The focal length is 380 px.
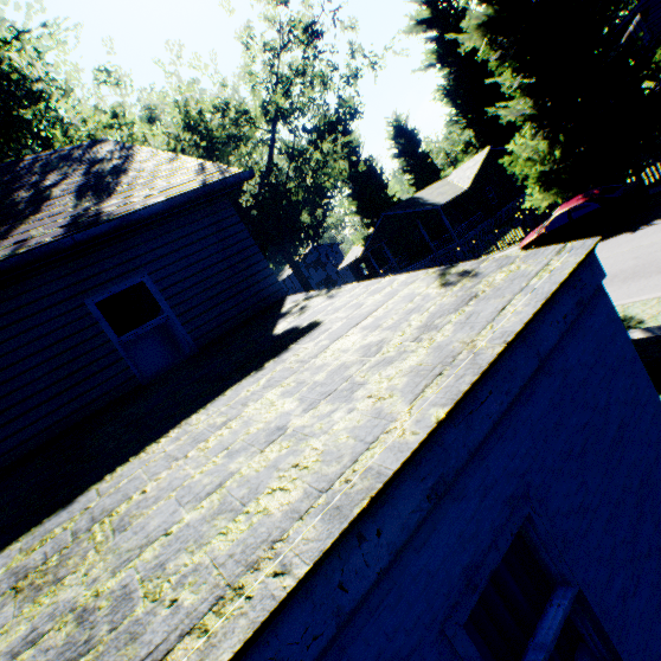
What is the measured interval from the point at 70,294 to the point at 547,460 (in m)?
6.38

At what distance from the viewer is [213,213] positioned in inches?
279

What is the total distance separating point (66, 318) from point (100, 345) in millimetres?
602

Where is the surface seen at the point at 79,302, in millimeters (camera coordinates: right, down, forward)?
(-3843, -423, 5682)

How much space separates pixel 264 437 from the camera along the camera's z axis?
104 inches

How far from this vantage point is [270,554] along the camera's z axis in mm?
1640

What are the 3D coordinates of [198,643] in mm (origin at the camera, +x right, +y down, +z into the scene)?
(-500, 1185, 1389)

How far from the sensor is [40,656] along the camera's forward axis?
1651mm

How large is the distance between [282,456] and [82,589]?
1.26 metres

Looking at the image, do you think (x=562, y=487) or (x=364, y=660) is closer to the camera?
(x=364, y=660)

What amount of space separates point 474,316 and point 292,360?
71.3 inches

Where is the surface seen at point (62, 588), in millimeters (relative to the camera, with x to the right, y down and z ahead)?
(-1508, 1448, 2044)

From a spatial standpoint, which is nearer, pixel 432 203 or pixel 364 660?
pixel 364 660

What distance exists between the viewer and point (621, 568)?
112 inches

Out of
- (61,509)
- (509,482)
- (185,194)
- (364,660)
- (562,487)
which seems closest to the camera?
(364,660)

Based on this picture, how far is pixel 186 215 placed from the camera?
681 centimetres

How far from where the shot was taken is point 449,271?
4320mm

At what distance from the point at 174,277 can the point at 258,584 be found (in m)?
5.85

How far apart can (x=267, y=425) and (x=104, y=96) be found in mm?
15618

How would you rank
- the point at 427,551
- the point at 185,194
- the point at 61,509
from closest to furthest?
1. the point at 427,551
2. the point at 61,509
3. the point at 185,194

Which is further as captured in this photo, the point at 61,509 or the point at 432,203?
the point at 432,203

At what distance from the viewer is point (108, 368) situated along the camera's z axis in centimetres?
570

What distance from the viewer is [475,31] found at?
59.3ft
